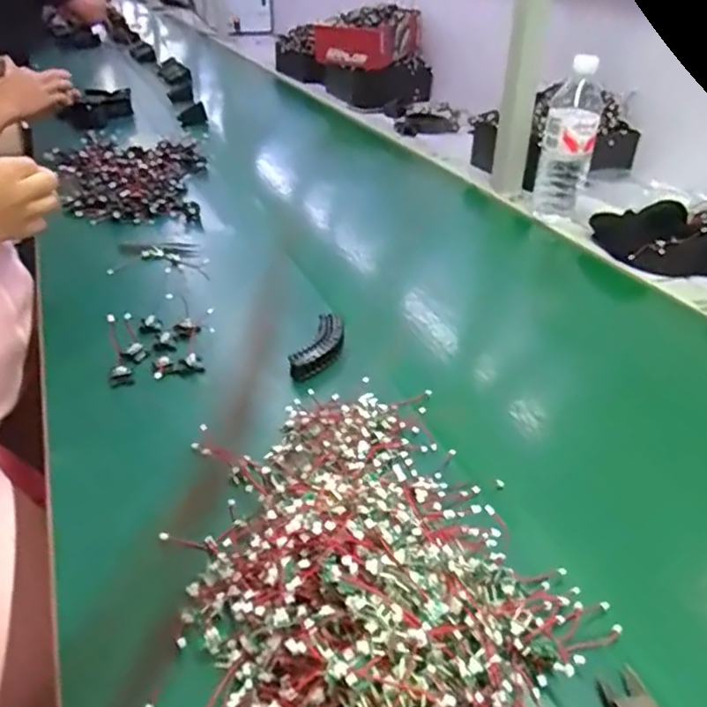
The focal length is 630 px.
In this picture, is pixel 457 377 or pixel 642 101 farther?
pixel 457 377

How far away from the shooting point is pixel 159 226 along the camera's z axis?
0.92 meters

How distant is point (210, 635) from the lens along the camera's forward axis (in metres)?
0.37

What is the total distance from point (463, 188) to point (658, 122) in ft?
1.20

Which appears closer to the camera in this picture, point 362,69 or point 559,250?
point 559,250

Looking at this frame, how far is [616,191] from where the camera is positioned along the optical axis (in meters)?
1.05

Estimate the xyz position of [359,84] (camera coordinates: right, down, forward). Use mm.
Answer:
(15, -716, 1678)

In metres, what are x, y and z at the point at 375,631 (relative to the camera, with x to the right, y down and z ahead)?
(0.011, 0.142, 0.322)

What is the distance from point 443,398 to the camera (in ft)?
4.46

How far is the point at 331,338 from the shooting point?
60.6cm

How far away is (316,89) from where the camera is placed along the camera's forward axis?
6.036ft

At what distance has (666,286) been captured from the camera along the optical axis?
806 millimetres

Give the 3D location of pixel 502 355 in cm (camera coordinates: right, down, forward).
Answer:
(29.1, 0.4, 122.9)

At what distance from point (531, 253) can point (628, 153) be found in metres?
0.28

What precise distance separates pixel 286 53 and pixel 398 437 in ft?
5.73

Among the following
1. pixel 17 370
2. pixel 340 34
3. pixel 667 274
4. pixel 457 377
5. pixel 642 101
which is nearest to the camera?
pixel 17 370

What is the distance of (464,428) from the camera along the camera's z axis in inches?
51.13

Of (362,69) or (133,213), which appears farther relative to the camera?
(362,69)

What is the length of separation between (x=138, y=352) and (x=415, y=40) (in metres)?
1.39

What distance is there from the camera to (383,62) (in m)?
1.63

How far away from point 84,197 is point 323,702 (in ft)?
2.75

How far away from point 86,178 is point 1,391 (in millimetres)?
492

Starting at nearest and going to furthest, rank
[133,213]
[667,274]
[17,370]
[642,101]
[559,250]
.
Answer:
[17,370]
[667,274]
[133,213]
[559,250]
[642,101]
